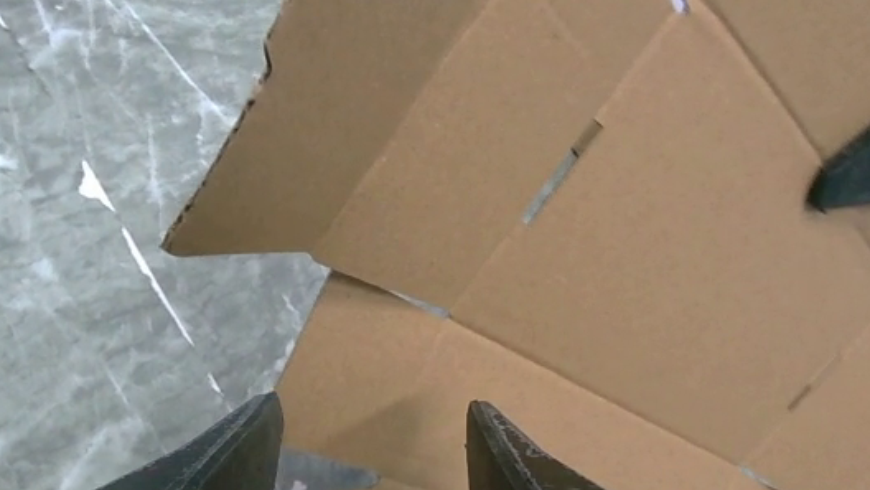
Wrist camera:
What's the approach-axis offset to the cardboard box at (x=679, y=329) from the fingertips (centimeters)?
About 5.3 cm.

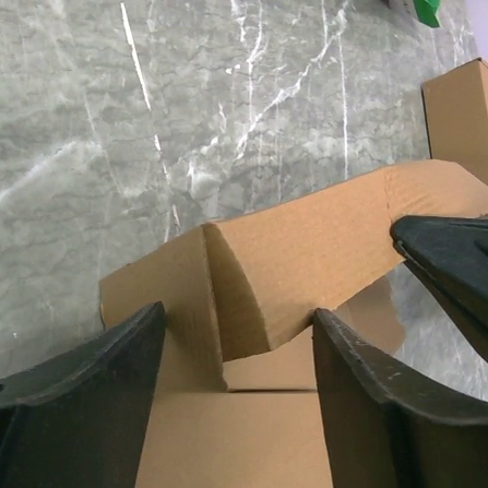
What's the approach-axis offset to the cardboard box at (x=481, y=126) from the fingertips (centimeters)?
About 30.3 cm.

